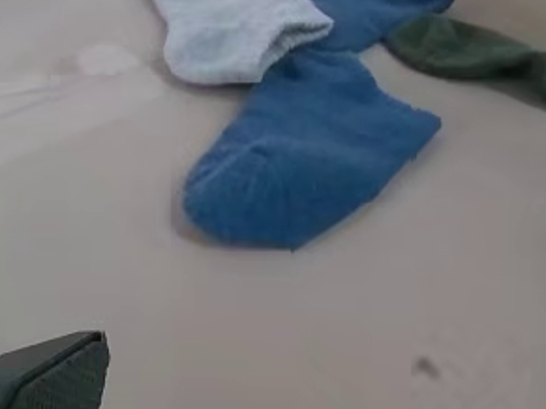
* **measured distance the surface at (x=248, y=34) to the surface at (x=89, y=349):** 30.2 centimetres
* **measured distance the surface at (x=513, y=265) to the surface at (x=113, y=254):** 15.0 centimetres
* **measured distance the surface at (x=485, y=151) to the surface at (x=372, y=14):** 14.5 centimetres
* **the surface at (x=513, y=265) depth value:** 28.3 centimetres
* **estimated depth of the surface at (x=421, y=124):** 35.4 centimetres
* **the surface at (x=248, y=34) vs the surface at (x=372, y=14) farther:** The surface at (x=372, y=14)
